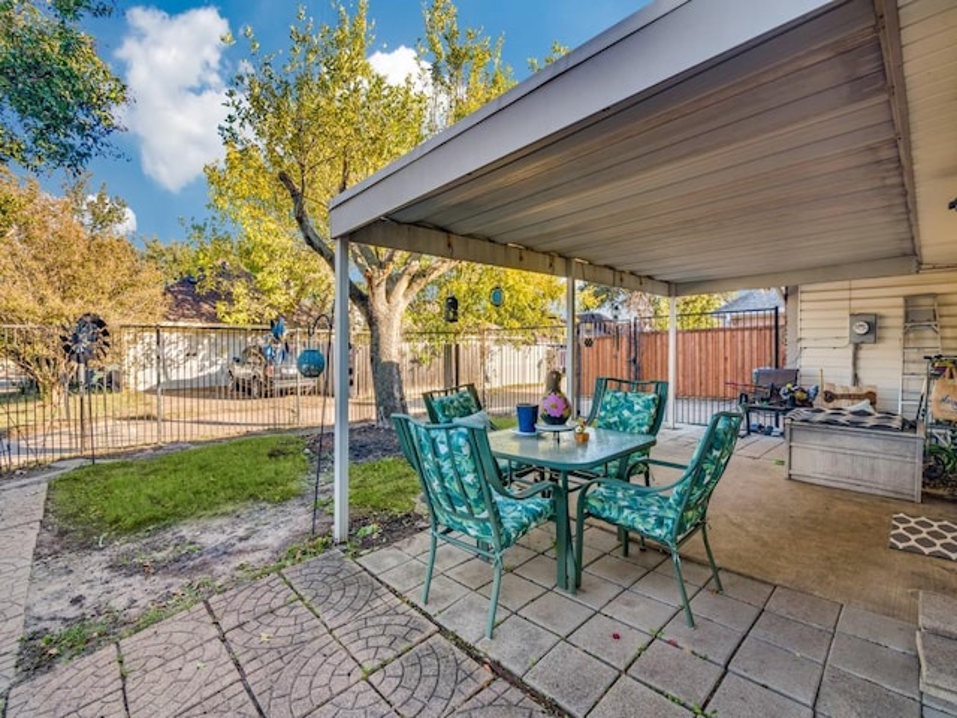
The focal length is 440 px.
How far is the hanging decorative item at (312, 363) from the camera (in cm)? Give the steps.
Edge pixels: (311, 348), (311, 378)
Physical size ≈ 24.9 cm
Size in the image = 378 - 348 = 30 px
Depth = focal length × physical size / size in the image = 440 × 24.9 / 30 = 365.2 cm
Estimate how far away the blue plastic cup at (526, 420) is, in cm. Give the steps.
Edge pixels: (527, 403), (527, 434)
Physical size ≈ 23.7 cm
Size in the image = 434 - 403 = 31 px
Depth = focal length × physical size / size in the image = 440 × 23.7 / 31 = 336.4 cm
